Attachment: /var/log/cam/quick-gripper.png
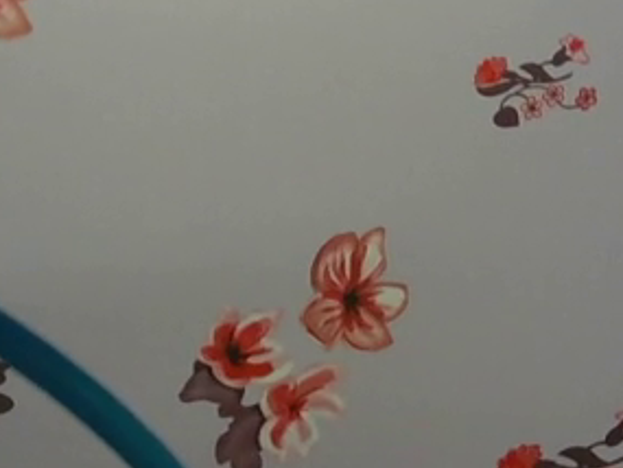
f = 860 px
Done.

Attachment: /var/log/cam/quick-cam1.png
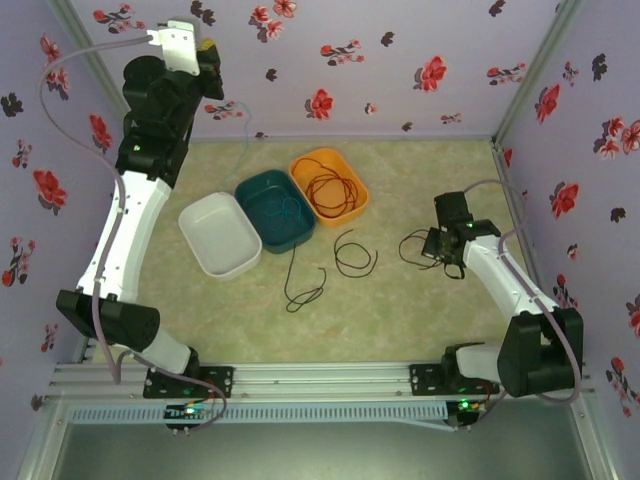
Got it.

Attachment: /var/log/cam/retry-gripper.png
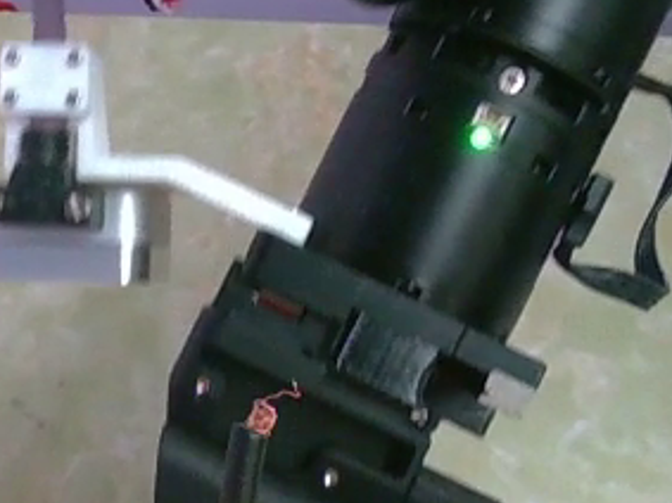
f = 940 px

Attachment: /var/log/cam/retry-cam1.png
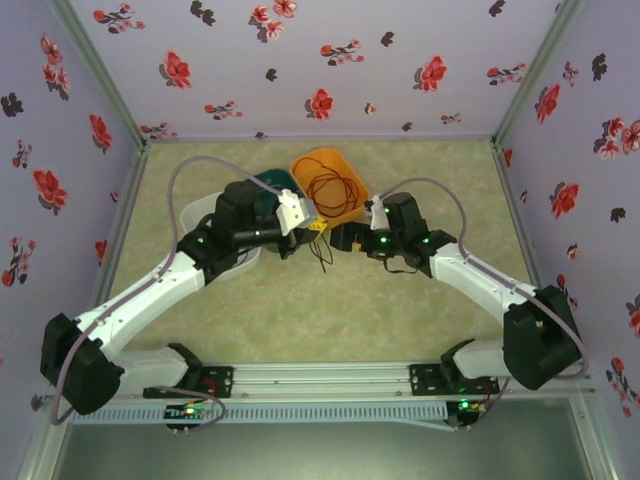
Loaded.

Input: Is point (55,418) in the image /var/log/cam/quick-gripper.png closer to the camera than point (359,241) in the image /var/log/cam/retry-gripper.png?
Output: No
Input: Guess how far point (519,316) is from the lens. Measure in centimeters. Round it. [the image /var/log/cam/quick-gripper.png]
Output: 48 cm
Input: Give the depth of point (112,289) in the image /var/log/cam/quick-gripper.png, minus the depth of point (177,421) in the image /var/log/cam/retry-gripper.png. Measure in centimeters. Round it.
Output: 26 cm
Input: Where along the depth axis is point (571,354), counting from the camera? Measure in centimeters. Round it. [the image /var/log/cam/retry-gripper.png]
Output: 46 cm
